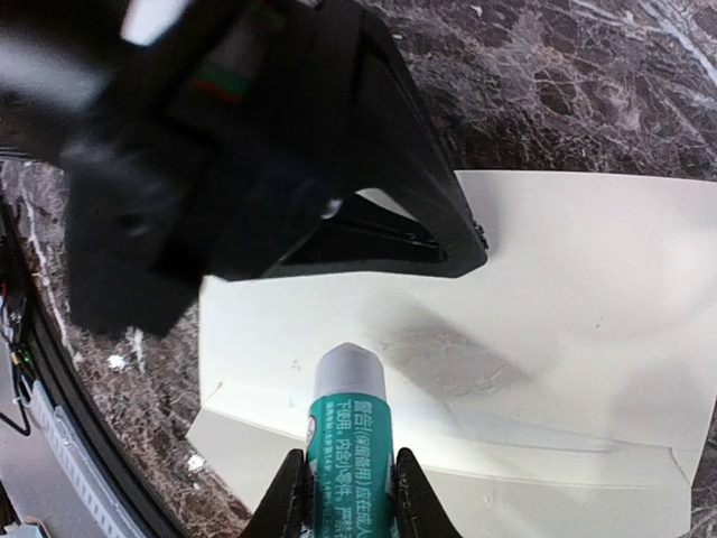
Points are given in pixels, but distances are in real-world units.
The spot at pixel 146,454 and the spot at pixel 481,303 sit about 21.7 centimetres from each other.
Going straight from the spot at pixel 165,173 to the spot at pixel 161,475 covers 23.3 centimetres.
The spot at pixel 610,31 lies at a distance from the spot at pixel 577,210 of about 7.5 centimetres.
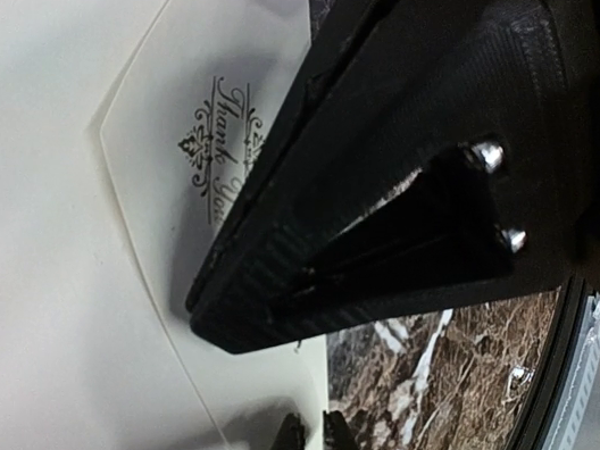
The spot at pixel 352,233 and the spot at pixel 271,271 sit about 2.9 centimetres from each other.
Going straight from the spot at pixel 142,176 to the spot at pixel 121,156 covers 0.7 centimetres.
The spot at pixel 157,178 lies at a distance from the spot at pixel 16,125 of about 3.4 centimetres.
